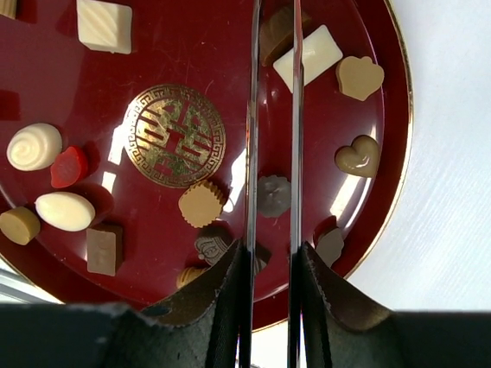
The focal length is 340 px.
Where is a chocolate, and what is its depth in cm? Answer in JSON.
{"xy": [105, 237], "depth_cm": 23.9}
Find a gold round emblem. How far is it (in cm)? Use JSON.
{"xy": [175, 142], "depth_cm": 23.0}
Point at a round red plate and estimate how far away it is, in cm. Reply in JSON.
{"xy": [70, 86], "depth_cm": 21.9}
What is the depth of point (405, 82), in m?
0.19
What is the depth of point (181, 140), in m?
0.23
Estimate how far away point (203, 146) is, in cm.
23.0
